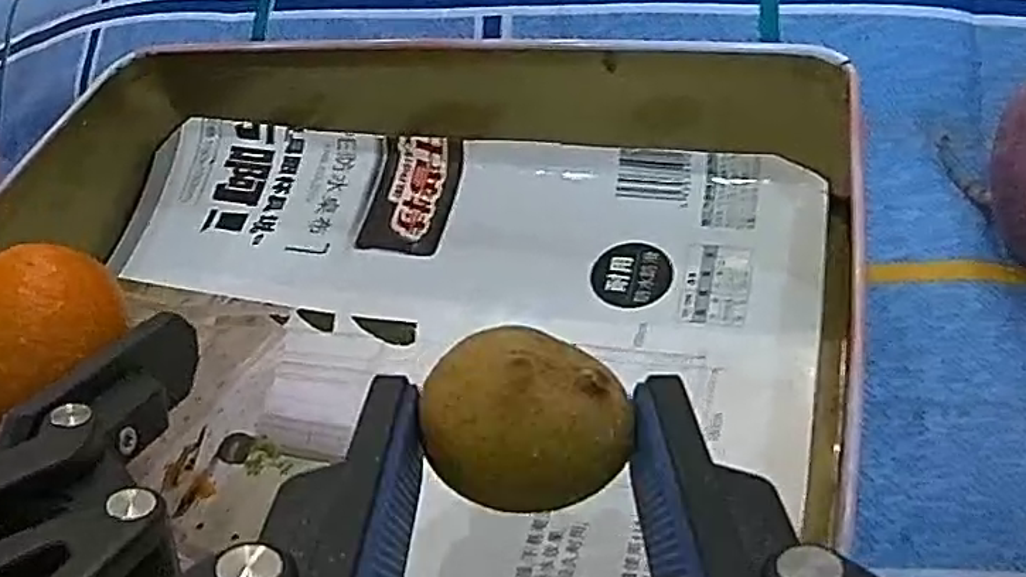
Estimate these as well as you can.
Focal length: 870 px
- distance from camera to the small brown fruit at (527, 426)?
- 10.6 cm
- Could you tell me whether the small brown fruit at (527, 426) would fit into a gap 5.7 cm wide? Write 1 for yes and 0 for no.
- 1
